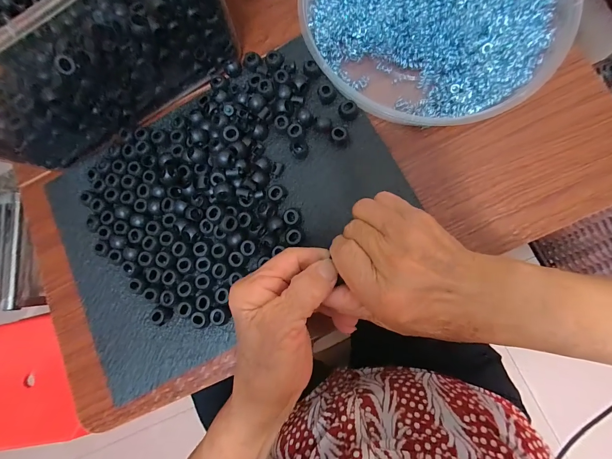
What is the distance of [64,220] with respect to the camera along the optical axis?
31.6cm

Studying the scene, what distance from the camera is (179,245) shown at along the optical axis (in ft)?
0.915

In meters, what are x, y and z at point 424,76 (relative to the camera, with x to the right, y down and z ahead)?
(0.113, -0.146, 0.280)

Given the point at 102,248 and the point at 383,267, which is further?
the point at 102,248

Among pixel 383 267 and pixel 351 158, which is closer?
pixel 383 267

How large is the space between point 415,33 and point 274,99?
142 mm

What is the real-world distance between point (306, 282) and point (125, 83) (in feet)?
0.838

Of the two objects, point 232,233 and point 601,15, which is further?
point 601,15

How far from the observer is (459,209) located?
268 mm

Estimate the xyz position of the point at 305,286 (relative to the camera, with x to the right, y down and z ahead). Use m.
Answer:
(0.000, 0.035, 0.184)

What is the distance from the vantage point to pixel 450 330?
0.173 meters

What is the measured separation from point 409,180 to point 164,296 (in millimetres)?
251

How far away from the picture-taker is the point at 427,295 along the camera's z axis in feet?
0.537

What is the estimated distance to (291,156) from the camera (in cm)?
28.9

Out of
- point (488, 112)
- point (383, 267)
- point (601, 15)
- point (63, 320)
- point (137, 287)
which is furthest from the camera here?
point (601, 15)

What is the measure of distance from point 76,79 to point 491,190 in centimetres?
36.9

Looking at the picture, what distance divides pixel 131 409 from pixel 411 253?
11.79 inches

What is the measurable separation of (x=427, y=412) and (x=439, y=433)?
21 mm

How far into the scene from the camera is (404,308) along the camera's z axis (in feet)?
0.525

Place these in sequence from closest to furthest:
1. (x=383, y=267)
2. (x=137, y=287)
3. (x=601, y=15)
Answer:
(x=383, y=267), (x=137, y=287), (x=601, y=15)

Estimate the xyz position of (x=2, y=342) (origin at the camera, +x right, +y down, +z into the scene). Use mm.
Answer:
(-625, 234, 607)

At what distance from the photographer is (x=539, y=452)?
0.273 m

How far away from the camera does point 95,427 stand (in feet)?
0.939
